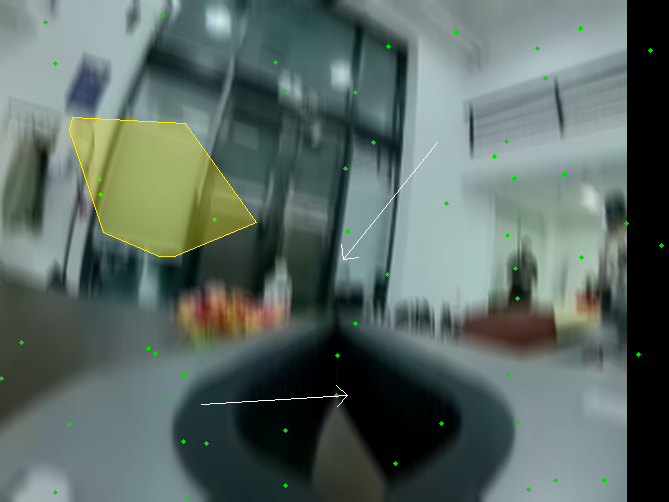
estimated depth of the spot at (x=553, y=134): 9 feet
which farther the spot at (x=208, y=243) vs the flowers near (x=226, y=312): The spot at (x=208, y=243)
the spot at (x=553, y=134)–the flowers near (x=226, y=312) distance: 14 feet
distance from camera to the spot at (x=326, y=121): 10 feet
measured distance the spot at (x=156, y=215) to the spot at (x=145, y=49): 5 feet
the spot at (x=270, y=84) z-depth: 9 feet
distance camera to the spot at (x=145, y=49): 7 feet
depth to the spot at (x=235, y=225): 9 feet
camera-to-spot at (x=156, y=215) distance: 8 feet
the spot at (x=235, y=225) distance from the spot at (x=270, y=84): 5 feet
